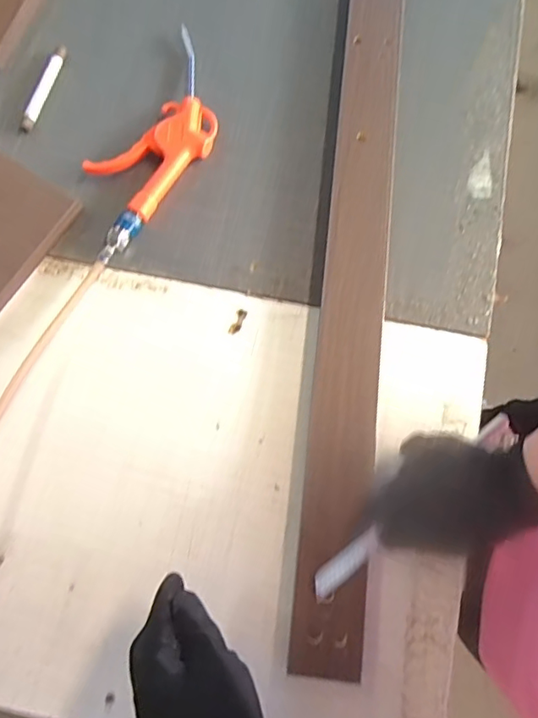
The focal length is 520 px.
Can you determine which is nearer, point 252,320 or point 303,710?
point 303,710

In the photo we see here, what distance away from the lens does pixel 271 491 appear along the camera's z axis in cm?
46.5

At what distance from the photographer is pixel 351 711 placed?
414 mm

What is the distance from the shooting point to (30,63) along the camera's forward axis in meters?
0.577

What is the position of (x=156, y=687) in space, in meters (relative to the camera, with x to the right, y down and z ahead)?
(-0.069, 0.200, 0.316)

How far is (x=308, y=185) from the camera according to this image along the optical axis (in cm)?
54.1

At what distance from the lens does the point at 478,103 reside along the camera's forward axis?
0.563 meters

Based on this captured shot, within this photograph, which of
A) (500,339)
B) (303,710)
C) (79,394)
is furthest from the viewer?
(500,339)

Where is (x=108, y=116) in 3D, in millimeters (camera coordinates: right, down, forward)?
(-179, -270, 579)

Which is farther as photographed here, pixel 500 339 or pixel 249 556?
pixel 500 339

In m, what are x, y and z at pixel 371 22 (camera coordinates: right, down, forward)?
(0.111, -0.364, 0.562)

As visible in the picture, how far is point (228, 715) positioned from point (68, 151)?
0.537 m

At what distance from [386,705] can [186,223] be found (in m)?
0.471

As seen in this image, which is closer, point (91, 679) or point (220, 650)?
point (220, 650)

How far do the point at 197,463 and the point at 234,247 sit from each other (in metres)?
0.217

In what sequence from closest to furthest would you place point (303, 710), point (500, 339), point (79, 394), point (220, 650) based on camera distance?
1. point (220, 650)
2. point (303, 710)
3. point (79, 394)
4. point (500, 339)

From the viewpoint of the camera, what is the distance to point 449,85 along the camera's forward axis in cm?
57.2

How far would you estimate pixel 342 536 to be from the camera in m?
0.432

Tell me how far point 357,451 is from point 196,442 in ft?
0.478

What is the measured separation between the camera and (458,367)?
48.9cm

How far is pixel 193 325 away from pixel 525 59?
1341 millimetres

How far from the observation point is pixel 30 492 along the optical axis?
18.43 inches

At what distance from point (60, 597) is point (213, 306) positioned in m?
0.293
